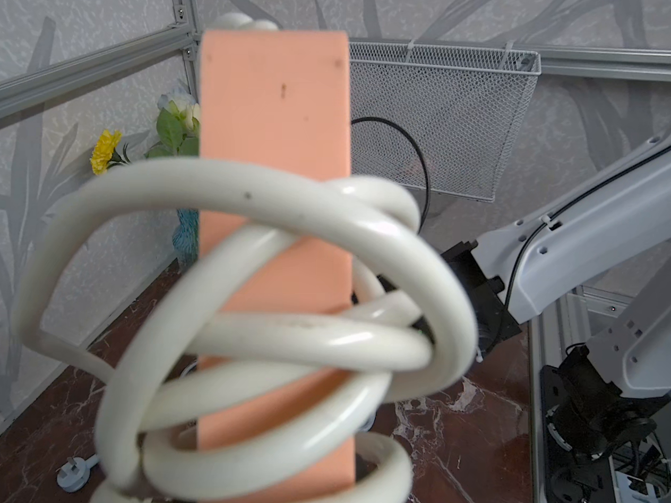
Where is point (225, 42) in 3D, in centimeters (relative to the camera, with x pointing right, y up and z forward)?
(-2.2, 3.8, 7.0)

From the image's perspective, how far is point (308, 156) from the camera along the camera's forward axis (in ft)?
0.23

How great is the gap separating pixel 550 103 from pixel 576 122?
49mm

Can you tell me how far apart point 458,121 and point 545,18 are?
0.16 meters

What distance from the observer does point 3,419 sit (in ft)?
1.58

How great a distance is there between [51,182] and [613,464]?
88.3cm

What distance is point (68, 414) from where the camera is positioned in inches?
19.11

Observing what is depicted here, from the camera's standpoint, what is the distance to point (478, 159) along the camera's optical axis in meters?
0.66

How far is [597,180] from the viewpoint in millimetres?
311

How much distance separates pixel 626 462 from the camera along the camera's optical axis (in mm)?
516

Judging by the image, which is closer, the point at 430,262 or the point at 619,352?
the point at 430,262

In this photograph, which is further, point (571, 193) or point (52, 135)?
point (52, 135)

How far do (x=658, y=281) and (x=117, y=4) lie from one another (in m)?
0.80

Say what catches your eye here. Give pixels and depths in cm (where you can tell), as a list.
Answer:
- power strip (275, 119): 7.0 cm
- cord (270, 338)

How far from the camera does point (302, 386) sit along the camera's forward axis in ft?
0.21

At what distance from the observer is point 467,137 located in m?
0.65

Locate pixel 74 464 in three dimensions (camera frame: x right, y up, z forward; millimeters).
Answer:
(-348, -267, 415)

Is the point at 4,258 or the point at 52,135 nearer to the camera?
the point at 4,258
